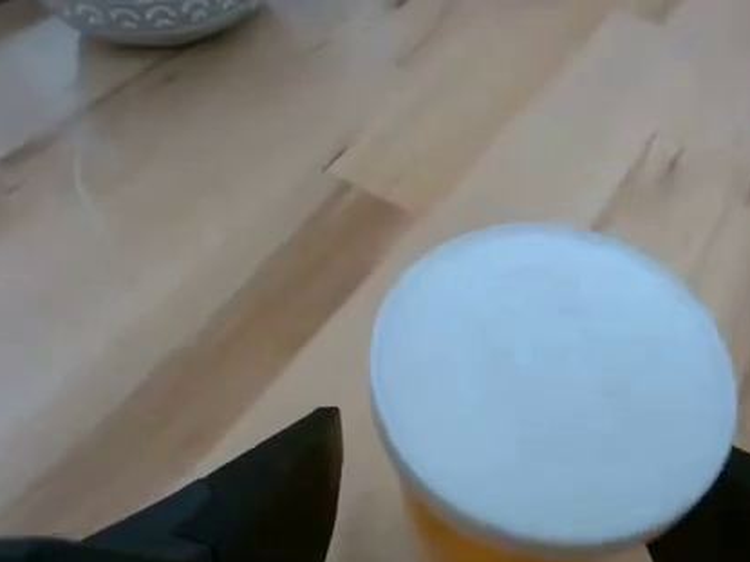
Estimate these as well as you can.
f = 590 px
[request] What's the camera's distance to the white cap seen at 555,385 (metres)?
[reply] Around 0.073 metres
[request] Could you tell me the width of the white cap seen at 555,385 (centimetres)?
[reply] Around 4.5 centimetres
